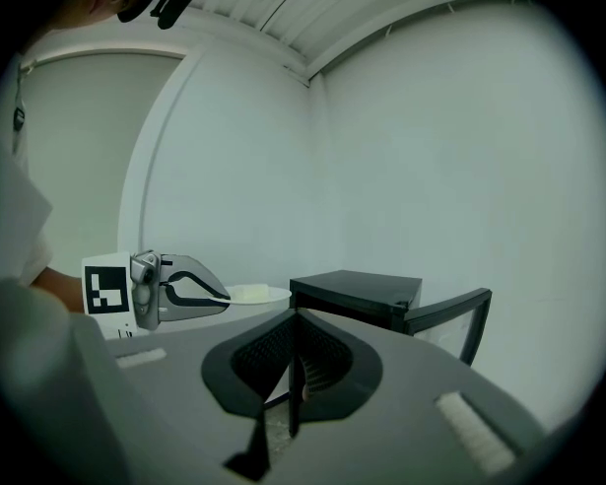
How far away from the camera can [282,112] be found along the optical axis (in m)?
0.82

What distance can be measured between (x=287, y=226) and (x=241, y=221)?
25.8cm

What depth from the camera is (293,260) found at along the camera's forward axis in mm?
861

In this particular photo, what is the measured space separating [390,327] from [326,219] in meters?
0.73

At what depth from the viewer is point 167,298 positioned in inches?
6.00

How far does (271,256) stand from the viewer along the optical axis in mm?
774

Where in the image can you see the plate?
(280, 294)

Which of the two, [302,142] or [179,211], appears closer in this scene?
[179,211]

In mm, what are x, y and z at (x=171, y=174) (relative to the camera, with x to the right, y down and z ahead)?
(-558, -286, 474)

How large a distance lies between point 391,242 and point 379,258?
0.10 meters

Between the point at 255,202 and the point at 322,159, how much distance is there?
56.4cm

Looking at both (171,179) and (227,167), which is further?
(227,167)

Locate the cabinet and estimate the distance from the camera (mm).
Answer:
(357, 286), 455 mm

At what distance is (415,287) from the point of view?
0.40 metres

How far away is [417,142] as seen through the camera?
1.727ft

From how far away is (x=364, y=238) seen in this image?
75.5 cm

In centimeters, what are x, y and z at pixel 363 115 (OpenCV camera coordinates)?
(37.7, -78.0, 71.6)

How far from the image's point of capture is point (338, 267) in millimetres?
857
